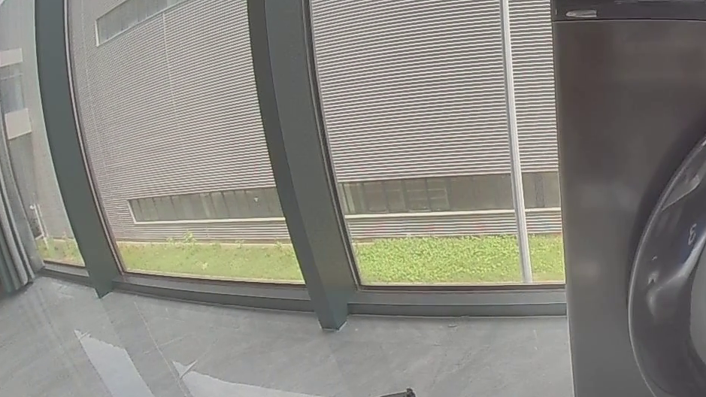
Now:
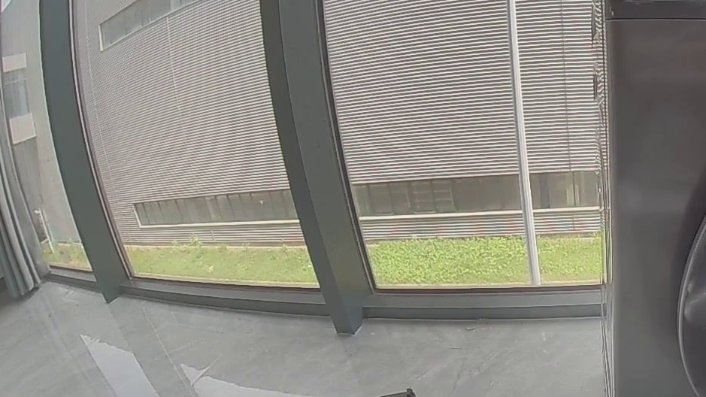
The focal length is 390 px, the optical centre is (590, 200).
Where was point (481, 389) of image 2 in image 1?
[460, 385]
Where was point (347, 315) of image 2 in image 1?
[332, 311]
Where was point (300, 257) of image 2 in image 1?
[292, 254]
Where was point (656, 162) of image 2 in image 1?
[607, 160]
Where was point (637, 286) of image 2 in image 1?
[592, 283]
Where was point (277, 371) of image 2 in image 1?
[262, 365]
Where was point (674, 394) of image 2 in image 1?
[634, 391]
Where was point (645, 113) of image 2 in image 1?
[594, 112]
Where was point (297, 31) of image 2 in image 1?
[284, 31]
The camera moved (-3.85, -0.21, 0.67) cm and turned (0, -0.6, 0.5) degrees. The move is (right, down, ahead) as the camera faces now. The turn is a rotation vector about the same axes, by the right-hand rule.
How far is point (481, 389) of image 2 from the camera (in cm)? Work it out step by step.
Match in image 1: (460, 385)
Lens distortion: too large to triangulate
Depth by eye: about 83.2 cm
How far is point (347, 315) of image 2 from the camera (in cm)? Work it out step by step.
Match in image 1: (332, 311)
Lens distortion: too large to triangulate
Depth by eye: about 99.0 cm
